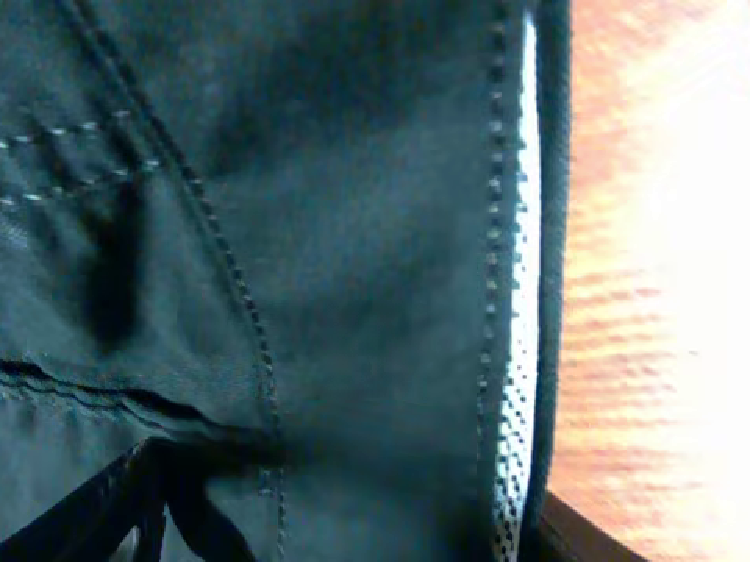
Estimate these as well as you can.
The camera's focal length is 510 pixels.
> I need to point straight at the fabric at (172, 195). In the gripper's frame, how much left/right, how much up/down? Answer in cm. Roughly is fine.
3 cm left; 4 cm up
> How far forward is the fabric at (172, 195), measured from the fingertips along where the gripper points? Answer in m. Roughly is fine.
0.03 m
